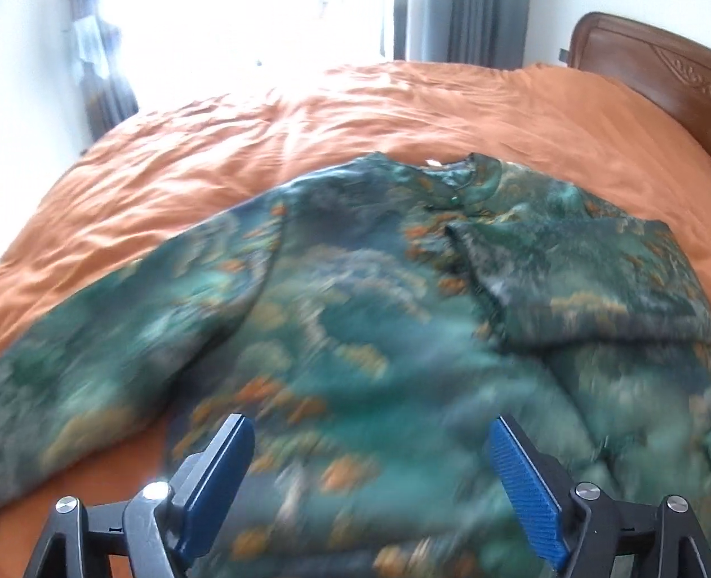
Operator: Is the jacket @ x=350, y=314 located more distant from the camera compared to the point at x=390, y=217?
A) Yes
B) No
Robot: B)
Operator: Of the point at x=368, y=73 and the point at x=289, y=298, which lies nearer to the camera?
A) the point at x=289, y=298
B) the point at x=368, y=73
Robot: A)
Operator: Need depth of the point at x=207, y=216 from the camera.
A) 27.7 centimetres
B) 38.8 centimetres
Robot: B)
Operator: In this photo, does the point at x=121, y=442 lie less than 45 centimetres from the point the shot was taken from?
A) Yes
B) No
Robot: A)
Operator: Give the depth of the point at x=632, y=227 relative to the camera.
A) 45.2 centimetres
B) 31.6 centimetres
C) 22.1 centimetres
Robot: B)
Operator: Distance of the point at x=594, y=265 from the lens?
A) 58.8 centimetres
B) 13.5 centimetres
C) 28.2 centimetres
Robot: C)
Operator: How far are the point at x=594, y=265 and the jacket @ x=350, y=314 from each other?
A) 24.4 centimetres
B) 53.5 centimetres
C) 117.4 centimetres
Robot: A)
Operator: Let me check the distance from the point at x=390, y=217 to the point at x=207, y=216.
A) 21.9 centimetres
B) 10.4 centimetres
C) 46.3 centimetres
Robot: A)
